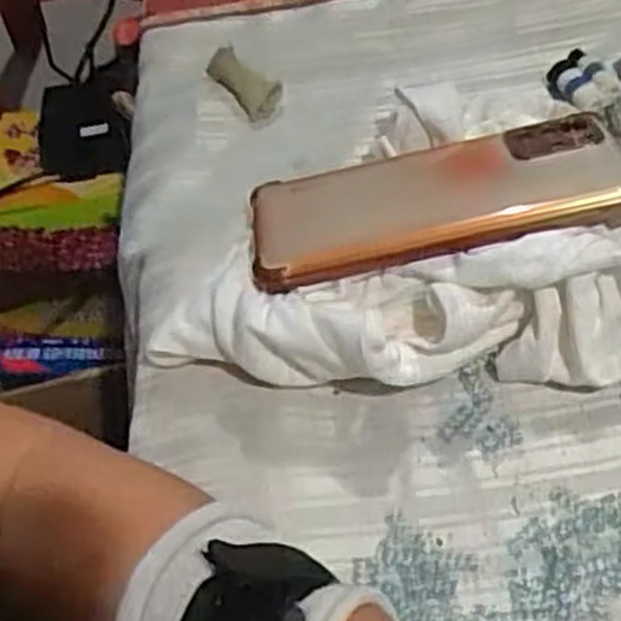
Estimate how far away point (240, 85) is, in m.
0.45
